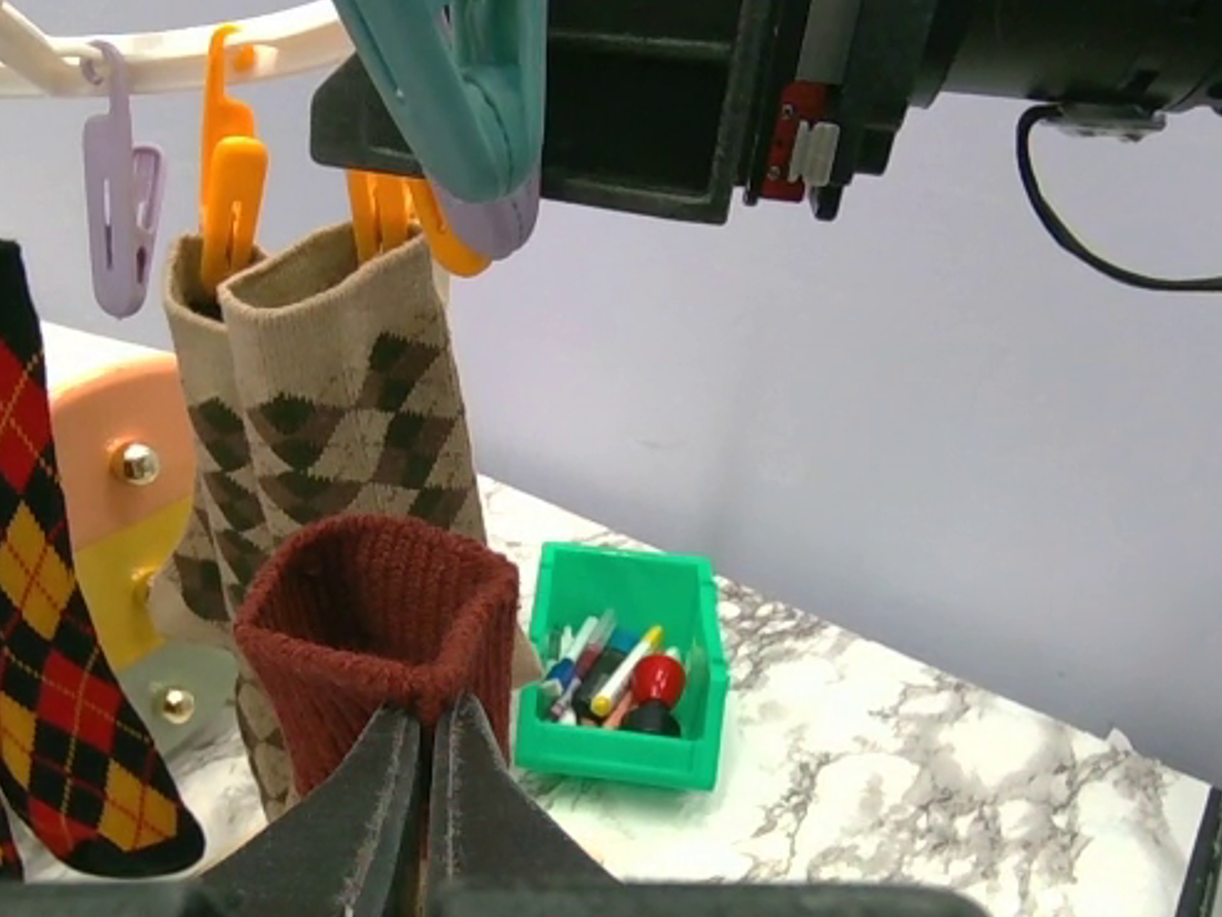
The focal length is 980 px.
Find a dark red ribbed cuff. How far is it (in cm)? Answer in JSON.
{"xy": [376, 612], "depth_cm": 17.9}
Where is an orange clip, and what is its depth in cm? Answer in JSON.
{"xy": [232, 152], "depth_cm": 27.7}
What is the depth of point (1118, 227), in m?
0.599
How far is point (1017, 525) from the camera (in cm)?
70.4
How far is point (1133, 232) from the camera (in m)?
0.594
